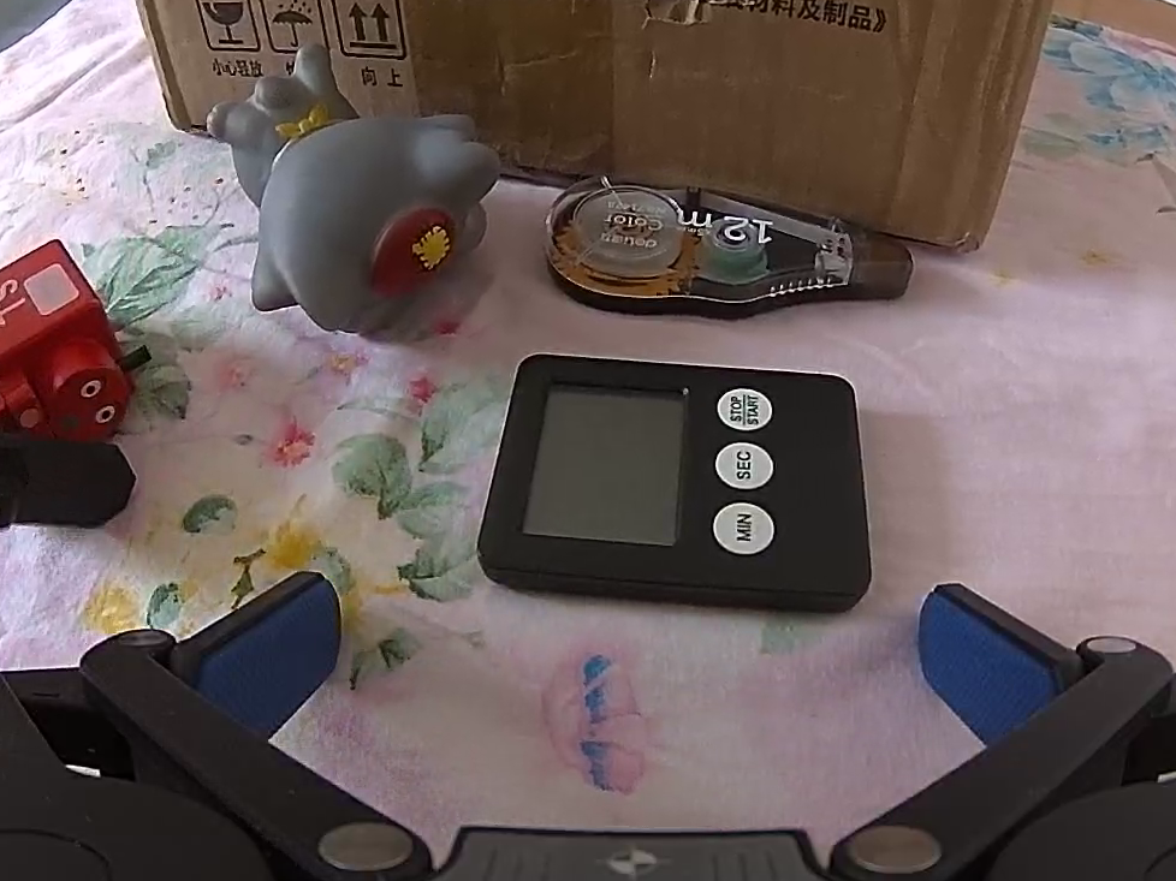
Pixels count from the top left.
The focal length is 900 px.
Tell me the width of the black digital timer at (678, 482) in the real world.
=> 68 millimeters
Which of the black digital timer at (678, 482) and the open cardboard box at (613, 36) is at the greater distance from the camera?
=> The open cardboard box
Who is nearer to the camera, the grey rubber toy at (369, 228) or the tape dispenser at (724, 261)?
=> The grey rubber toy
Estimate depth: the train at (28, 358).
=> 158 millimeters
